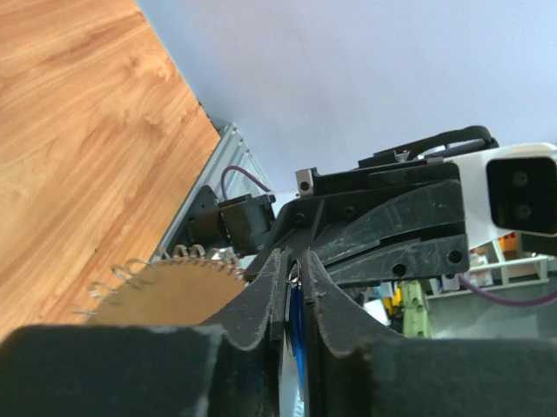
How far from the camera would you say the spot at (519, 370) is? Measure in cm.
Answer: 3.1 centimeters
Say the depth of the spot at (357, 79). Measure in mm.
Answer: 725 millimeters
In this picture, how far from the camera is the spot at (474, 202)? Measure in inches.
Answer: 8.4 inches
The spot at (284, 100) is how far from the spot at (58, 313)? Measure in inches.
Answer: 22.1 inches
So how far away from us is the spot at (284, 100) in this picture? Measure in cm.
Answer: 77.9 centimeters
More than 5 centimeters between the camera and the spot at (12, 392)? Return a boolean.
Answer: false
